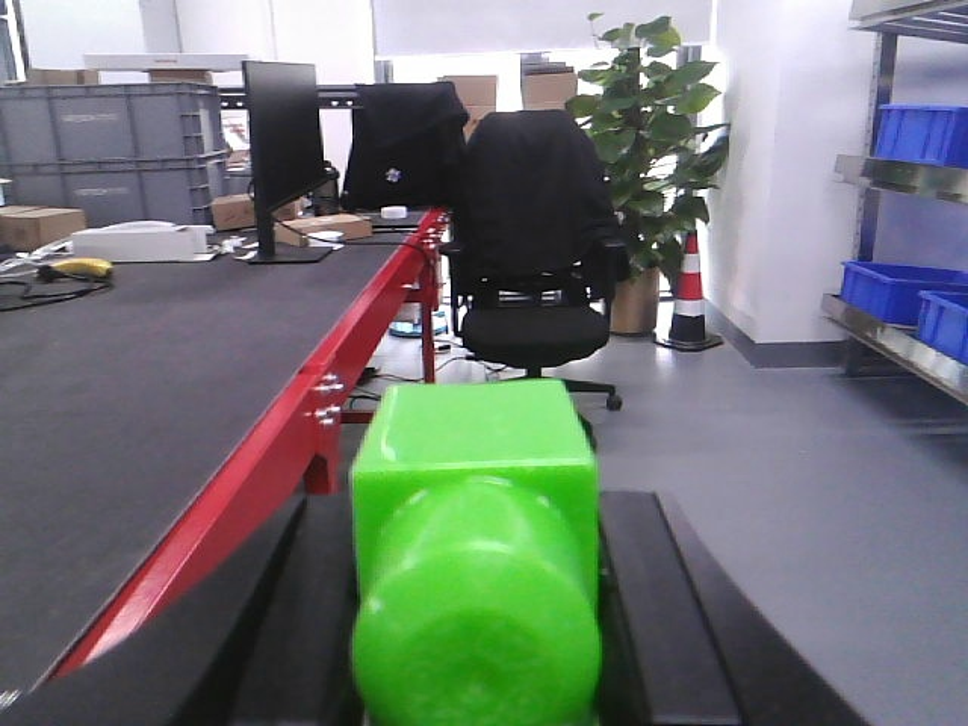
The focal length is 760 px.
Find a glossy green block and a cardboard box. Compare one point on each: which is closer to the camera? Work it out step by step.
Glossy green block: at (475, 477), depth ~ 9.1 cm
Cardboard box: at (354, 227), depth ~ 210.2 cm
Comparison: 9.1 < 210.2
Closer: glossy green block
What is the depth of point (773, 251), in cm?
292.2
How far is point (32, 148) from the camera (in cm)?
220.1
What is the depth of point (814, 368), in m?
3.017
